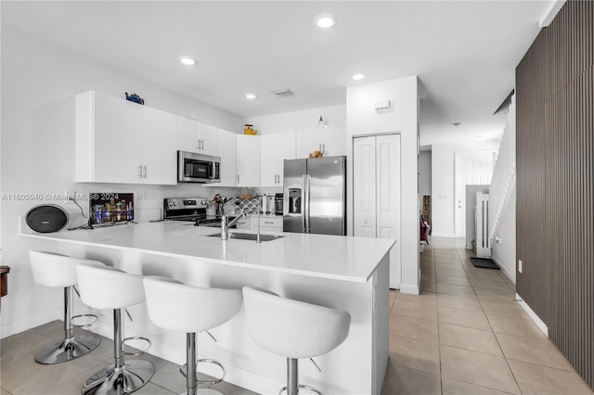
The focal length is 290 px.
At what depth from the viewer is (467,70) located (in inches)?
138

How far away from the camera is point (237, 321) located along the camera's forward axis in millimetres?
1906

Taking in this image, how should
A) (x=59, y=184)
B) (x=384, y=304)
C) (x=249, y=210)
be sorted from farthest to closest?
(x=249, y=210)
(x=59, y=184)
(x=384, y=304)

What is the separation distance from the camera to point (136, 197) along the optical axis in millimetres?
3678

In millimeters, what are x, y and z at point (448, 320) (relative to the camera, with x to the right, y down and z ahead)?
(1520, 1232, 2896)

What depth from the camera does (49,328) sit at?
2721mm

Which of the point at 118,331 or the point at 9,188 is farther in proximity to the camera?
the point at 9,188

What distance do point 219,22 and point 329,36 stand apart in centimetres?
99

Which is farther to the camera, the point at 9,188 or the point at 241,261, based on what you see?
the point at 9,188

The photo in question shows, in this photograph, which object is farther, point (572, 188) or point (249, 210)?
point (249, 210)

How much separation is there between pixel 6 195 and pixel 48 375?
62.8 inches

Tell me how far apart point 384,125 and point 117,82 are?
10.9 ft

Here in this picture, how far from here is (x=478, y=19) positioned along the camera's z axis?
96.0 inches

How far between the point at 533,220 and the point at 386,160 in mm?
1644

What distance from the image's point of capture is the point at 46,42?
9.25ft

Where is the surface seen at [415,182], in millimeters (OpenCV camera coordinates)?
(1487, -192, 3633)

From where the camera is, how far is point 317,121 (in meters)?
5.03

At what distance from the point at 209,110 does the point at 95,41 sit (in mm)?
2086

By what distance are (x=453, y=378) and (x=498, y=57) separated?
10.6ft

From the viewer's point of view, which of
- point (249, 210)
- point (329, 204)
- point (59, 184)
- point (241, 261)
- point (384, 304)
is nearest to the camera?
point (241, 261)

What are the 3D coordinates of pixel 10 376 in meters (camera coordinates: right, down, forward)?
(-2.00, 1.25, 2.02)

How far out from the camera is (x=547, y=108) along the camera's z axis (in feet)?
8.28

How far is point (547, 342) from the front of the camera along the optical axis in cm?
244
